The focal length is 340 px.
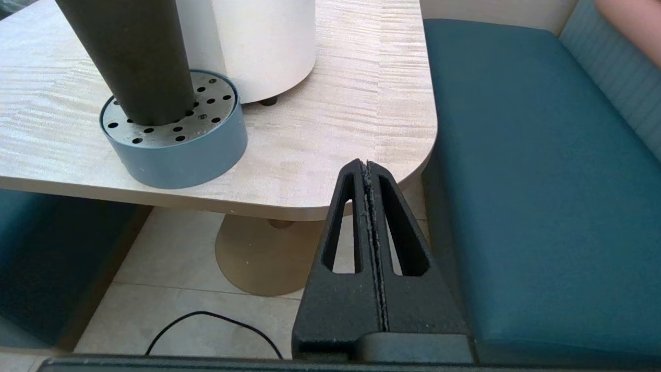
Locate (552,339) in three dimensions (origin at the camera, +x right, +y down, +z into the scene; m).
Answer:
(0.366, 0.254, 0.543)

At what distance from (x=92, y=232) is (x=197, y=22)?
0.809 meters

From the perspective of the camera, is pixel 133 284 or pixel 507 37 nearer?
pixel 133 284

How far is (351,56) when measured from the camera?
465mm

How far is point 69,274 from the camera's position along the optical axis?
0.817m

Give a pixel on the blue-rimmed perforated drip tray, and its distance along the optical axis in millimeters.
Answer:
(206,148), 288 millimeters

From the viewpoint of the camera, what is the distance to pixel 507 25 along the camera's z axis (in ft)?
4.034

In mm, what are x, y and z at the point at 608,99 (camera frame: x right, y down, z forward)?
(790, -247, 938)

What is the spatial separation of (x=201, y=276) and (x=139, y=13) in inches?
36.89

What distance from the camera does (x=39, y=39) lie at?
0.481 m

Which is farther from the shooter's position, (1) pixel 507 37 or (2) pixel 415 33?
(1) pixel 507 37

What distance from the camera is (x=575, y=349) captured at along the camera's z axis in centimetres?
54.4

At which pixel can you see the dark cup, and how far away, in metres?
(127,55), 0.237 metres

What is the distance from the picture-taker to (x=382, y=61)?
45.9 cm

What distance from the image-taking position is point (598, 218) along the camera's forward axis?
0.674m

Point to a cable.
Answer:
[202, 312]

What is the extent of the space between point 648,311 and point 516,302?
0.722ft

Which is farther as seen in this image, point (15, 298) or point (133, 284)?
point (133, 284)

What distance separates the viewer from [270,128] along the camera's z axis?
361mm

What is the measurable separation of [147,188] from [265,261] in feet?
2.585
